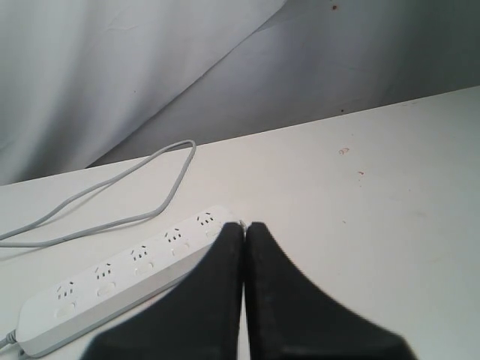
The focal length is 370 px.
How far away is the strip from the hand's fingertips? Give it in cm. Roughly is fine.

31 centimeters

